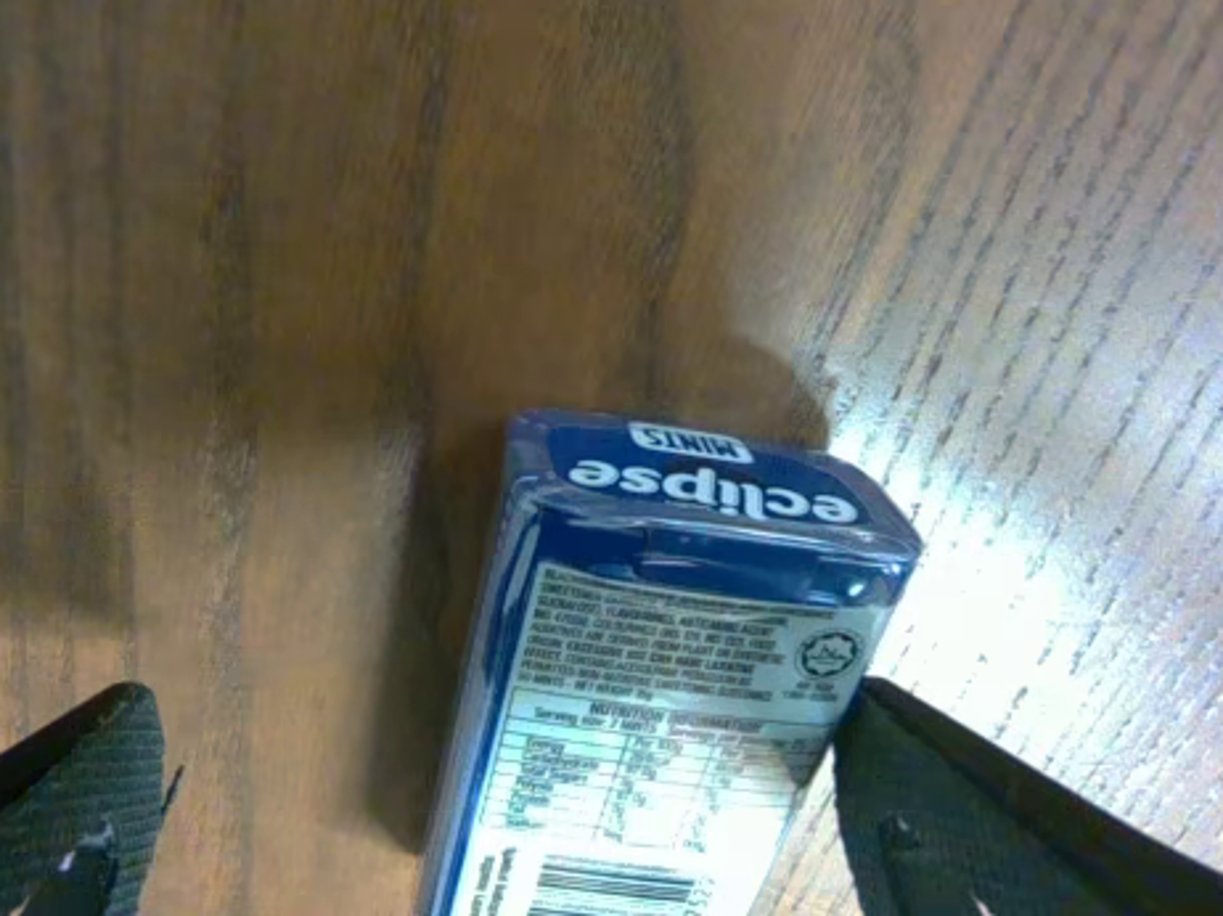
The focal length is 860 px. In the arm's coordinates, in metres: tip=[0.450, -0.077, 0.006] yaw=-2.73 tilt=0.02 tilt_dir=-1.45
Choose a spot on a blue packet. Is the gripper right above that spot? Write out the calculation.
Blue packet: at (702, 554)
Going straight down, the gripper lands at: (485, 750)
Error right in the image ≈ 0.020 m
Error up in the image ≈ 0.030 m
Image right, in the arm's axes = (cos(yaw), sin(yaw)) = (cos(-2.73), sin(-2.73)) = (-0.916, -0.400)
Image up, in the arm's axes = (-sin(yaw), cos(yaw)) = (0.400, -0.916)
Move = error right · image right + error up · image up = 0.020 · (-0.916, -0.400) + 0.030 · (0.400, -0.916) = (-0.006, -0.035) m
Goal = tip + move = (0.450, -0.077) + (-0.006, -0.035) = (0.444, -0.112) m
Length of the move = √((-0.006)² + (-0.035)²) = 0.036 m
Lined up (within 0.02 m)? 0.036 ≥ 0.02, so no
